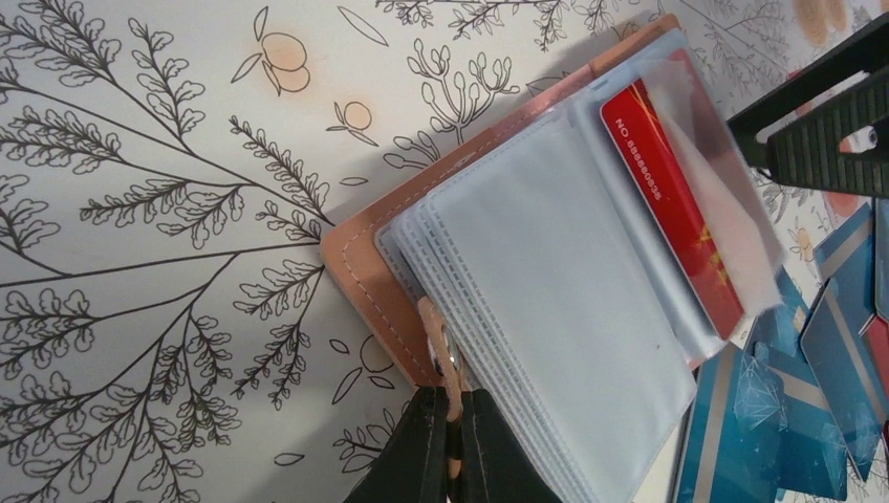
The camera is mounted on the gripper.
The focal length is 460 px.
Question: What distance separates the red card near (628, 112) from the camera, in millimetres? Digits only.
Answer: 127

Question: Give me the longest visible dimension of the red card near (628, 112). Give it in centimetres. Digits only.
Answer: 8.2

